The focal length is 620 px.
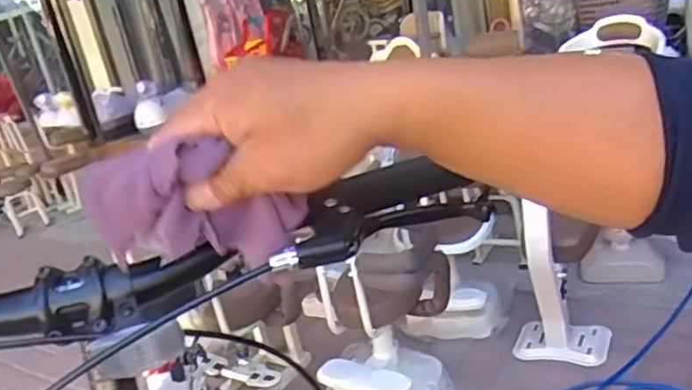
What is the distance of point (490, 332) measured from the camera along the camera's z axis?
1640 mm

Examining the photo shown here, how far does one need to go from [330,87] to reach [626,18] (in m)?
1.90

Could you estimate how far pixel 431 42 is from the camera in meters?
2.20

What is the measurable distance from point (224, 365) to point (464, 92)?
4.573 feet

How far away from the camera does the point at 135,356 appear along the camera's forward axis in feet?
1.23

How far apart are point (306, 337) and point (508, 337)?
540 millimetres

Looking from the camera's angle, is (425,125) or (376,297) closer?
(425,125)

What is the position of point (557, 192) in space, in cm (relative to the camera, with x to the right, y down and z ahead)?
(12.2, -0.1, 36.2)

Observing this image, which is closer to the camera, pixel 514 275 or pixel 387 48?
pixel 514 275

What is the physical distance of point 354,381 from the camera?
1.36 m

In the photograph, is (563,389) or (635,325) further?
(635,325)

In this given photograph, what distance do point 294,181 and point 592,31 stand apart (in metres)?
1.89

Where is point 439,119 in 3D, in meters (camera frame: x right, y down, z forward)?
(0.051, -0.041, 0.340)

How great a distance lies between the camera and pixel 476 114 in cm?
34.3

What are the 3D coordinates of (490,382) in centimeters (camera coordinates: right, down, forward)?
(34.0, 44.2, 147.5)

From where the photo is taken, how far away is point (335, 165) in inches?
13.53

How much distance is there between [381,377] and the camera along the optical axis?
1359mm

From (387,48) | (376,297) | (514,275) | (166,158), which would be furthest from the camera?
(387,48)

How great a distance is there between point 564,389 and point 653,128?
1199 millimetres

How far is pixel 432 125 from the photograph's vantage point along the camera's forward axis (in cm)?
34.1

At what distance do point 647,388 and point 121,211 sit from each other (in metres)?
1.21

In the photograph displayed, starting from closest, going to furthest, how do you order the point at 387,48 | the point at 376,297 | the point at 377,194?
1. the point at 377,194
2. the point at 376,297
3. the point at 387,48

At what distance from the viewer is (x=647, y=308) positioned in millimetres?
1616
